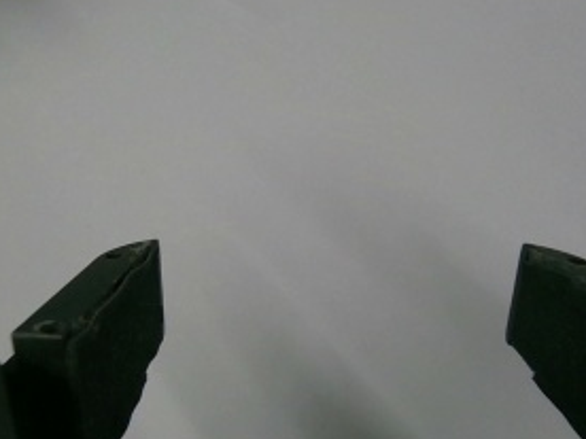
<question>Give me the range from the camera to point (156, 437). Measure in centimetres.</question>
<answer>Approximately 14.3 cm.</answer>
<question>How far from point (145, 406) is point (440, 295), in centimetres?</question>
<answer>Roughly 10.7 cm.</answer>
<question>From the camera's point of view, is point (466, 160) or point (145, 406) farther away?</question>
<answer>Point (466, 160) is deeper.</answer>
